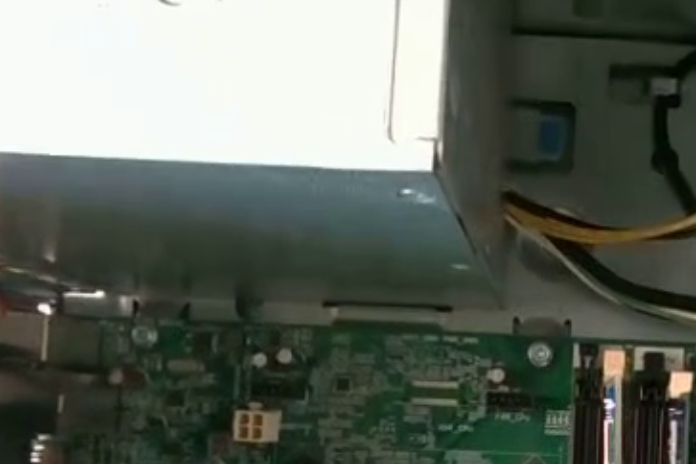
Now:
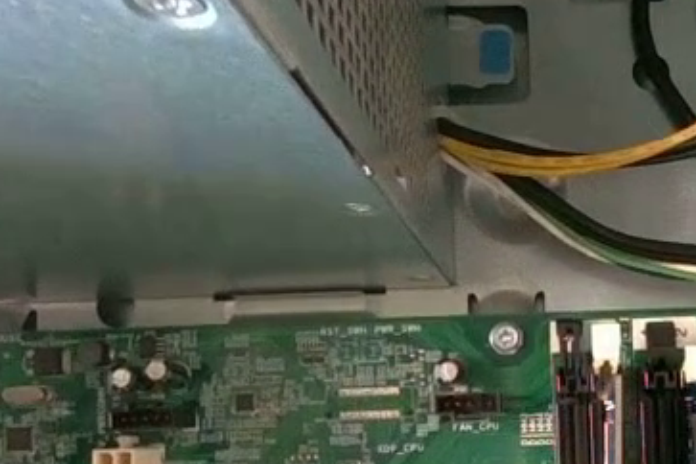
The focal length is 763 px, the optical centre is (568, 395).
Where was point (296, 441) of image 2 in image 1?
[378, 417]
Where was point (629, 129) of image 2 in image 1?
[645, 203]
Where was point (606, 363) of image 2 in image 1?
[613, 378]
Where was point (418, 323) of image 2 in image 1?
[476, 336]
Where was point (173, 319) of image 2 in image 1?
[291, 318]
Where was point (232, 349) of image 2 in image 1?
[337, 345]
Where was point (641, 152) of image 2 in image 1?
[651, 232]
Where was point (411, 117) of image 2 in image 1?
[494, 201]
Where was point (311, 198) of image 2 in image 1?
[433, 260]
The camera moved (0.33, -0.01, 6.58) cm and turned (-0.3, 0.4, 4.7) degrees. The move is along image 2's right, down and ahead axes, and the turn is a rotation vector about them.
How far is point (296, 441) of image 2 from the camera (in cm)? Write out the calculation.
In image 1: (378, 417)
Lens distortion: small
Corrected for the turn = (378, 417) rotated by (0.3, -0.4, -4.7) degrees = (375, 429)
Parallax in x = 375 - 296 = 79 px
Pixels from centre = 375 - 568 = -193 px
Depth = (focal length × move right - pixels from centre × move ahead) / parallax = (763 × 0.33 - (-193) × 6.58) / 79 = (251.79 - (-1269.94)) / 79 = 1521.73 / 79 = 19.3 cm
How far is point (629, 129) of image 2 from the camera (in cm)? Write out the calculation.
In image 1: (645, 203)
Lens distortion: small
Corrected for the turn = (645, 203) rotated by (0.3, -0.4, -4.7) degrees = (624, 193)
Parallax in y = 193 - 129 = 64 px
Pixels from centre = 193 - 395 = -202 px
Depth = (focal length × move down - pixels from centre × move ahead) / parallax = (763 × (-0.01) - (-202) × 6.58) / 64 = (-7.63 - (-1329.16)) / 64 = 1321.53 / 64 = 20.6 cm
